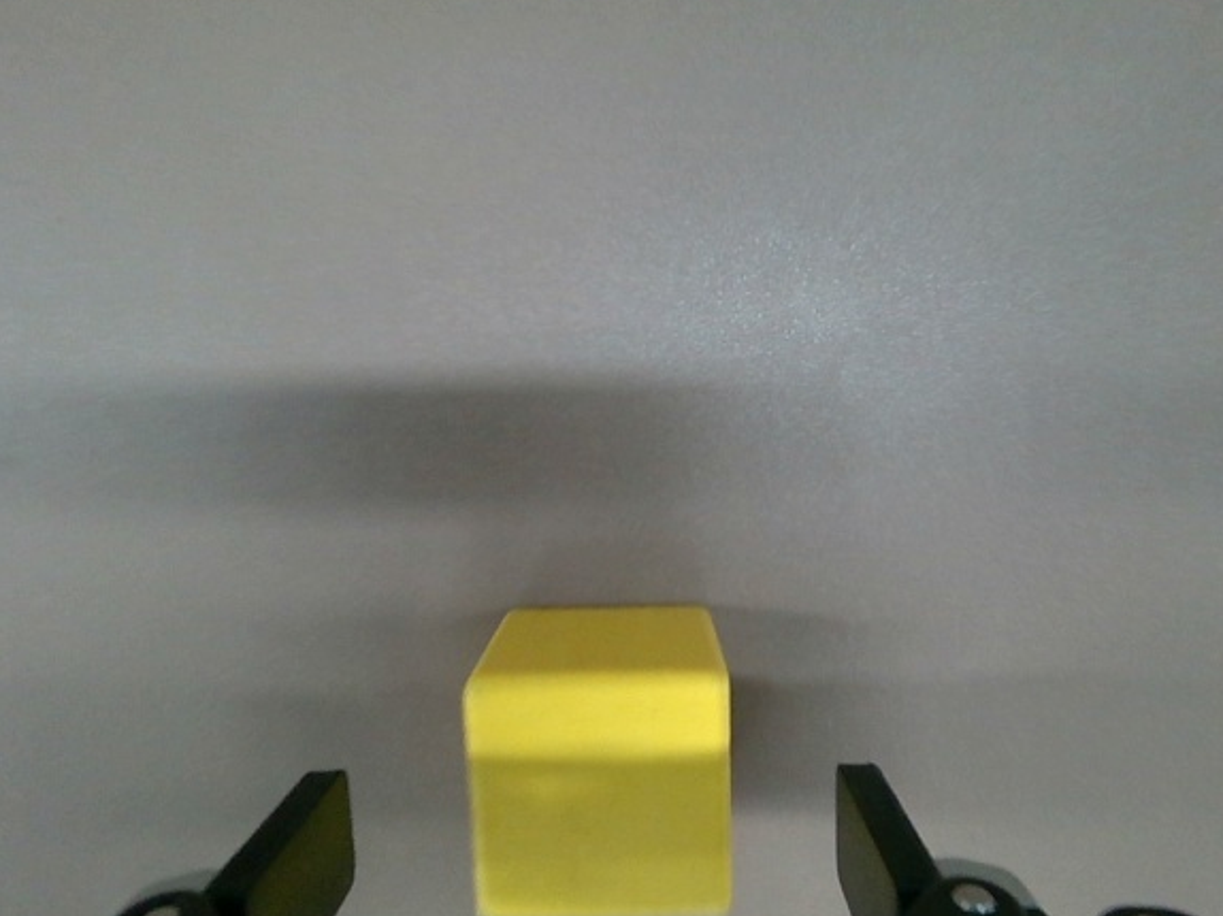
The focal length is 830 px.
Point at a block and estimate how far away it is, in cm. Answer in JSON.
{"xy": [593, 704], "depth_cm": 15.4}
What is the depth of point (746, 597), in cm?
19.3
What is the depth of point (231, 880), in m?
0.11
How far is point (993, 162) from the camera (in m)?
0.18
